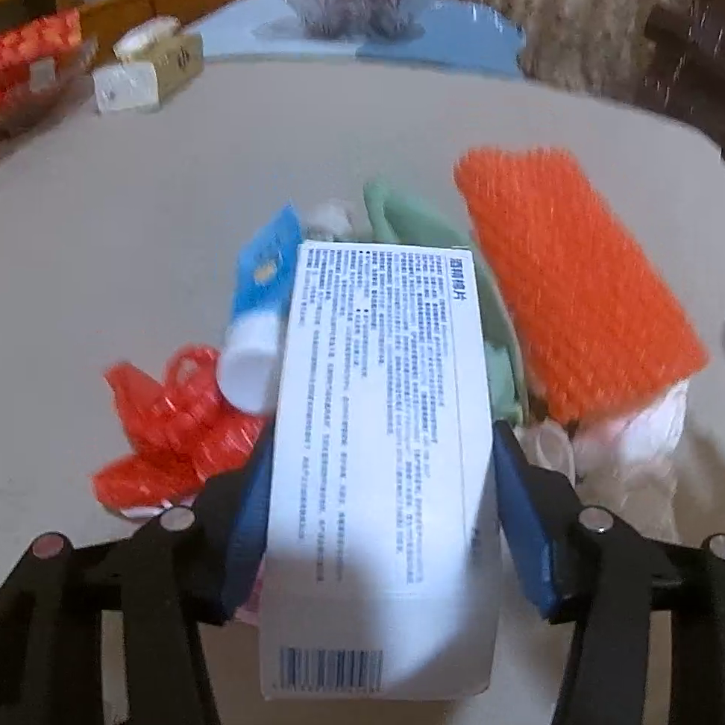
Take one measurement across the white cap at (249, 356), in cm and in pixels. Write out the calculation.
True size ≈ 3.4 cm
Endpoints: (243, 411), (255, 311)
Size in the image = √((255 - 243)² + (411 - 311)²) = 101 px
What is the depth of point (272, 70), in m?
0.474
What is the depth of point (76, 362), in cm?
20.0
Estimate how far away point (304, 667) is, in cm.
7.6
